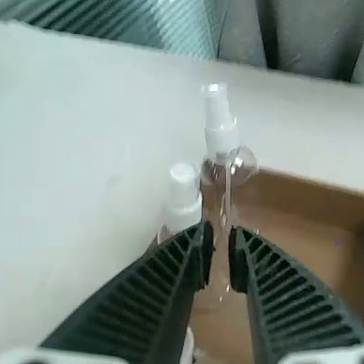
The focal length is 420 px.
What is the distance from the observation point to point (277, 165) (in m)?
0.39

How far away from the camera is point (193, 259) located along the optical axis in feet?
0.40

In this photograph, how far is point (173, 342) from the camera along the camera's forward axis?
10.0cm

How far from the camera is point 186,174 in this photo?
21.7 cm

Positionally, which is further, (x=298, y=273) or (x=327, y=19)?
(x=327, y=19)

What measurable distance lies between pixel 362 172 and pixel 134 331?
327 mm

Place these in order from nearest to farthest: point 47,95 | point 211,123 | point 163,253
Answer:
point 163,253, point 211,123, point 47,95

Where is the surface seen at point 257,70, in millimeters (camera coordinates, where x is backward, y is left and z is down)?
(-489, -88, -131)

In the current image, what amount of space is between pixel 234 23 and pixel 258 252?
42.7 cm

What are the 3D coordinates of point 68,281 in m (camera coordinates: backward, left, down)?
(-0.364, 0.091, 0.081)

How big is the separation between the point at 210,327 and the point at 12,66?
0.48 m

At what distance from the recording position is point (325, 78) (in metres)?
0.48

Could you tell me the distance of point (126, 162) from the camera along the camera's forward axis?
1.448 feet

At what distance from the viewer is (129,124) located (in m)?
0.48

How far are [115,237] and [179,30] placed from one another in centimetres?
98.1

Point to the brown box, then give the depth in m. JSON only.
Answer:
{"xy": [332, 220], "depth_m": 0.330}

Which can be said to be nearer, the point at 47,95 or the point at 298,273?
the point at 298,273

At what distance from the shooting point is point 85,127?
0.49 meters
